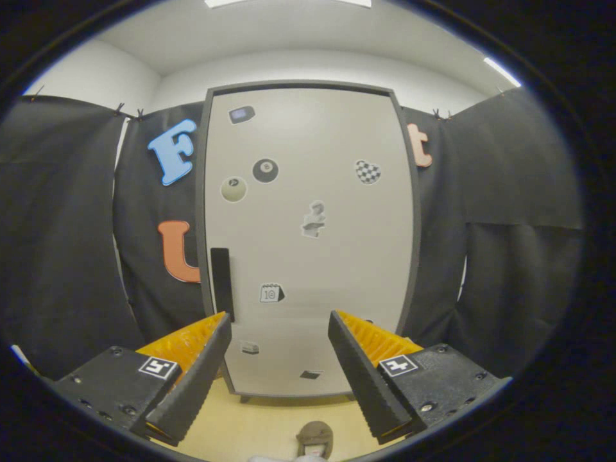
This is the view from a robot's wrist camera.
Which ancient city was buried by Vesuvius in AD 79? Pompeii
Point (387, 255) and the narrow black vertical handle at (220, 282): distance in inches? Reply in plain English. About 12.3 inches apart.
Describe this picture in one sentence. A wide-angle view past two gripper jaws shows a pale, dark-framed cabinet or door with stickers on it, set between black hangings with colourful letters.
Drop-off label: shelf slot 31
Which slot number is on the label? Slot 31
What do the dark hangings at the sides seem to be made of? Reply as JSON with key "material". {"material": "fabric"}
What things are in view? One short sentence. Two gripper jaws, a pale door-like panel with stickers and a black handle, colourful letters, black hangings, ceiling lights and a shoe are in view.
